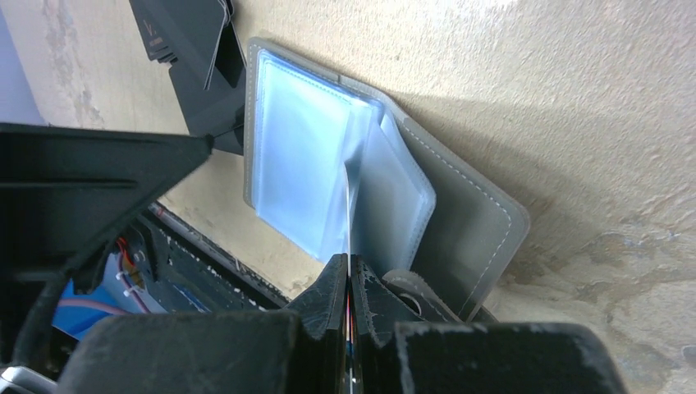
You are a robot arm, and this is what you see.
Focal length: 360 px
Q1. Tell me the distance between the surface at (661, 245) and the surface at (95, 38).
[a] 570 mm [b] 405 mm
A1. [b]

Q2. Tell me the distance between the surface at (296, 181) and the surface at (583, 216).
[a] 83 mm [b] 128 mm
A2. [b]

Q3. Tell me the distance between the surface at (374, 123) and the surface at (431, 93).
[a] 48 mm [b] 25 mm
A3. [b]

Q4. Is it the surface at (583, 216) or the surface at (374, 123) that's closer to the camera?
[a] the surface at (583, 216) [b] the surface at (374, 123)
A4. [a]

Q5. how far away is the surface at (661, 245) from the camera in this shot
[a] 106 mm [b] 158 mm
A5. [a]

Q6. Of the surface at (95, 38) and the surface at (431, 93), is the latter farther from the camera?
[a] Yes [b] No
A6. [b]

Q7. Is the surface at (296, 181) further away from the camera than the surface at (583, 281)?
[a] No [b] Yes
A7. [b]

